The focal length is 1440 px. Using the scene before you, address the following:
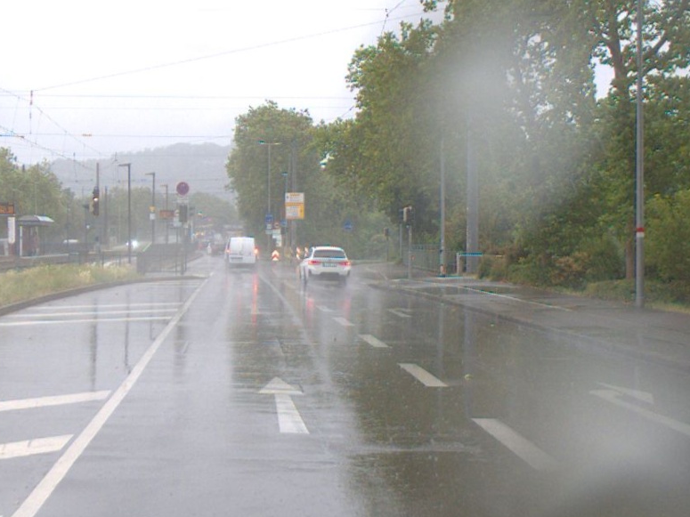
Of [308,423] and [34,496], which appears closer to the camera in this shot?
[34,496]

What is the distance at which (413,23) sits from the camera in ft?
153

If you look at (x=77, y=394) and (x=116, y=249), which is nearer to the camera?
(x=77, y=394)

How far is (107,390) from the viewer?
14.6 meters

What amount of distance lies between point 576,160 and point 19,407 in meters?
36.1

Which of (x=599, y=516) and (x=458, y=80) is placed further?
(x=458, y=80)

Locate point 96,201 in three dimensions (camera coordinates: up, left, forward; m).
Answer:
(2.31, 10.58, 60.80)

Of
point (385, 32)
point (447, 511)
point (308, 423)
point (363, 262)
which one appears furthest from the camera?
point (363, 262)

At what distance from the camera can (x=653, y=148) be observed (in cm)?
3638

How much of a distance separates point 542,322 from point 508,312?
3530 millimetres

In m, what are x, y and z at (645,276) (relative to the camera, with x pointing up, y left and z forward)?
(-0.42, -7.57, 36.56)

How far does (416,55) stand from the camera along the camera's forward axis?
45.6 m

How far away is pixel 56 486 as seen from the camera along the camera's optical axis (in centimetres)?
904

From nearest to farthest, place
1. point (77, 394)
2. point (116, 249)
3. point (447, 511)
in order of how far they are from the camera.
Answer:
point (447, 511)
point (77, 394)
point (116, 249)

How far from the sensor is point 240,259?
76.0 meters

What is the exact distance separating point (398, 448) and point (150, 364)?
7.39 metres

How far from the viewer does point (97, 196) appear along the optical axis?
6068 cm

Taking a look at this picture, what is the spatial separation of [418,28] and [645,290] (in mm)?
15829

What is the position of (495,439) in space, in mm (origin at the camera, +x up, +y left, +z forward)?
(-1380, -1206, 11606)

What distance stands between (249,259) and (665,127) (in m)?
42.0

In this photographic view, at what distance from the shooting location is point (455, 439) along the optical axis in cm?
1154

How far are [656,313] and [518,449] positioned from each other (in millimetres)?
18130

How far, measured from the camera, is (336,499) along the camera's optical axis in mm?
8719
